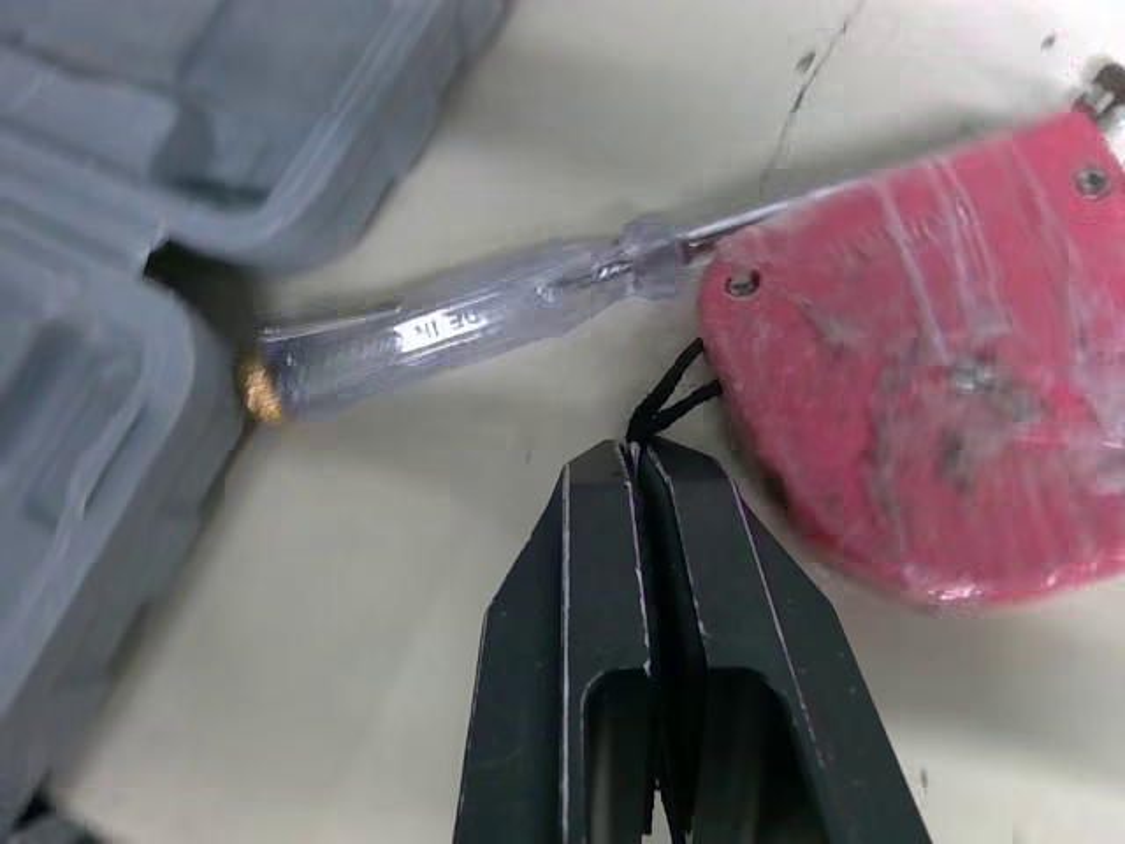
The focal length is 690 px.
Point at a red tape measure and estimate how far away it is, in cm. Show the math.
Pixel: (932, 405)
Edges: (886, 173), (1026, 599)
Span in the image = sqrt((1026 - 886)^2 + (599 - 173)^2) = 448 px
True span: about 5.7 cm
Depth = focal length * true span / span in the image = 690 * 5.7 / 448 = 8.8 cm
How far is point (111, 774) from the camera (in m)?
0.10
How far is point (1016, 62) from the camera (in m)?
0.10
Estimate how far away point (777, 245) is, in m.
0.09
